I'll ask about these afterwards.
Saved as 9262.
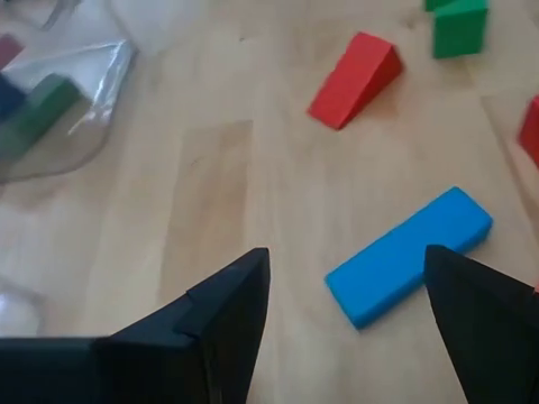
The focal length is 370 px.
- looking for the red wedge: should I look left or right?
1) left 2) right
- 2
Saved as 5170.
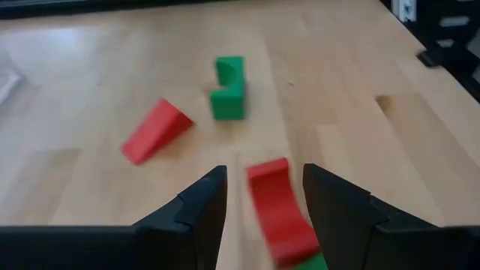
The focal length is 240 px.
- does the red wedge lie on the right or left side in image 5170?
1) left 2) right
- 1
